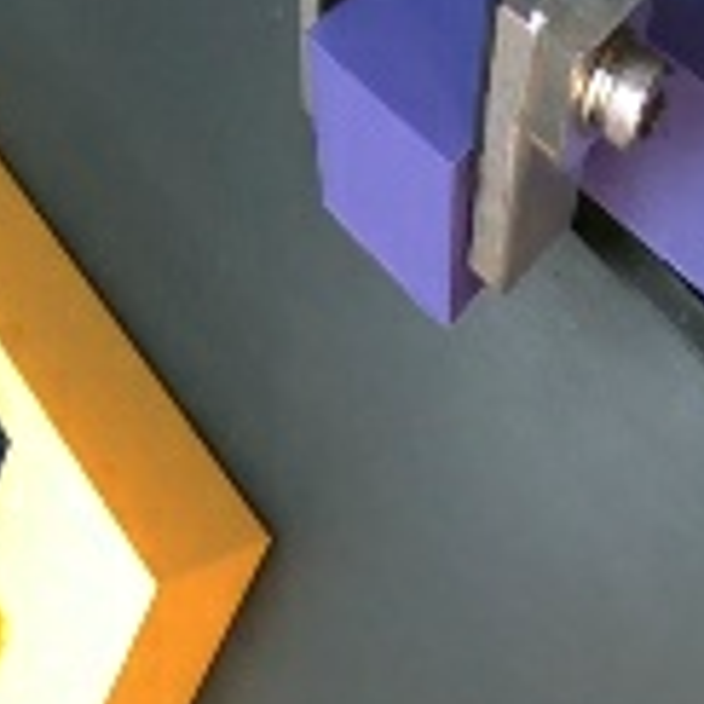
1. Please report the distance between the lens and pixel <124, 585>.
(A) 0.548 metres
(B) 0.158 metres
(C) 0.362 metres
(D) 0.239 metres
D
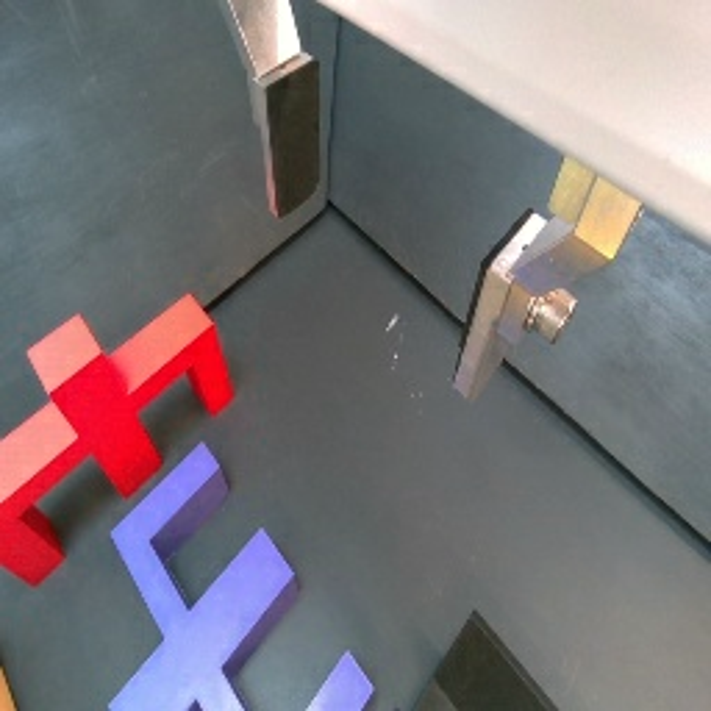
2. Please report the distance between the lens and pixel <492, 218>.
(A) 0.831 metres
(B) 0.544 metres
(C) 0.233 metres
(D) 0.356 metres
D
